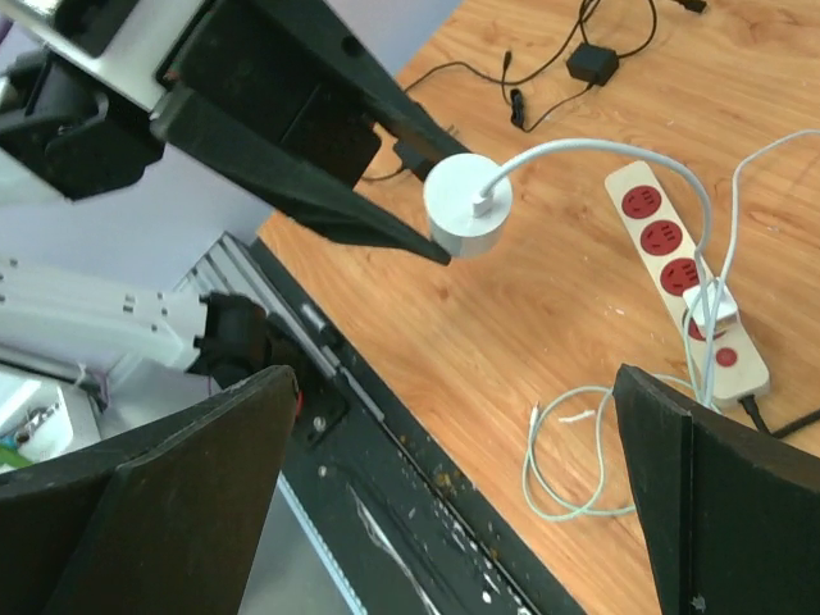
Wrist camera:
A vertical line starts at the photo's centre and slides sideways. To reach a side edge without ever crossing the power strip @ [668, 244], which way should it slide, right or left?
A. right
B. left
B
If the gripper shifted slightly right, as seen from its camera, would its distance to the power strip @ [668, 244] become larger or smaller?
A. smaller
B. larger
A
